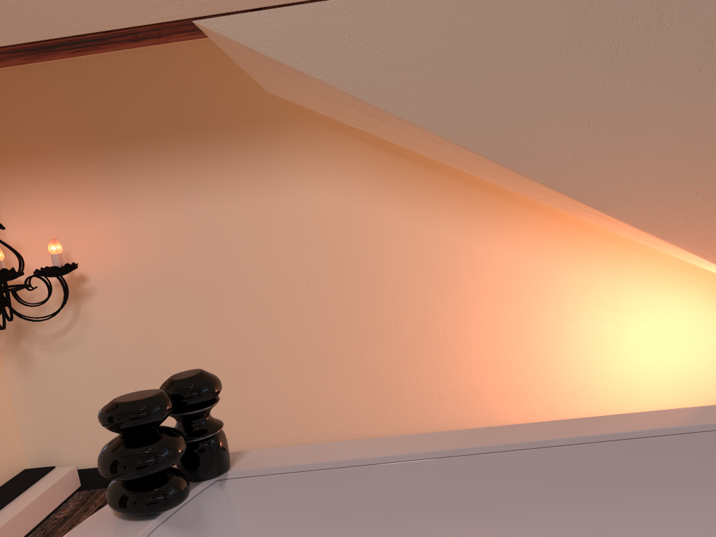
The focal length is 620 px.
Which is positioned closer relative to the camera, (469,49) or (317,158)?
(469,49)

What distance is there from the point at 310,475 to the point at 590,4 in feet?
3.70

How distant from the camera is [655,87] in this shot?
4.69 feet

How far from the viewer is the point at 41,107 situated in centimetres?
267

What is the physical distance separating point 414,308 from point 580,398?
84 cm

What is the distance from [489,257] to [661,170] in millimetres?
1093

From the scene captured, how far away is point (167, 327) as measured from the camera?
2.78 metres

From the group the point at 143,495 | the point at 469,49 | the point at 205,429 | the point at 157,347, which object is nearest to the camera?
the point at 143,495

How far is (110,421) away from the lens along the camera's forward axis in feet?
3.38

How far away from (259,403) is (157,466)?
180cm

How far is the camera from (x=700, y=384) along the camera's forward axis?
2695mm

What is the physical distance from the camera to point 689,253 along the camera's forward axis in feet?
5.95

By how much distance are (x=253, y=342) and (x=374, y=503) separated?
164 centimetres

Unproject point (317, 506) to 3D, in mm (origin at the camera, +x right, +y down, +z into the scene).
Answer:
(-80, 423, 1230)

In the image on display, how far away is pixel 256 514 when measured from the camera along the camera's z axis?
4.06ft

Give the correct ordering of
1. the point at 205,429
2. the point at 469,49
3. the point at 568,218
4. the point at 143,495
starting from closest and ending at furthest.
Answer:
the point at 143,495 < the point at 205,429 < the point at 469,49 < the point at 568,218

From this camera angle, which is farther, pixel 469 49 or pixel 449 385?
pixel 449 385

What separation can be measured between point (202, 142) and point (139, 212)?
0.41m

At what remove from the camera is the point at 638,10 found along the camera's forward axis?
51.5 inches

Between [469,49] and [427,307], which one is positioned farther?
[427,307]

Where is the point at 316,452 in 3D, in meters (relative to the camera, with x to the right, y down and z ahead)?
(-0.09, 0.32, 1.27)

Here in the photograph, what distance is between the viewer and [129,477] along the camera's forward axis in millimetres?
1021

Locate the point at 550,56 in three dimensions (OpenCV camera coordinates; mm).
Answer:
(426, -523, 1370)
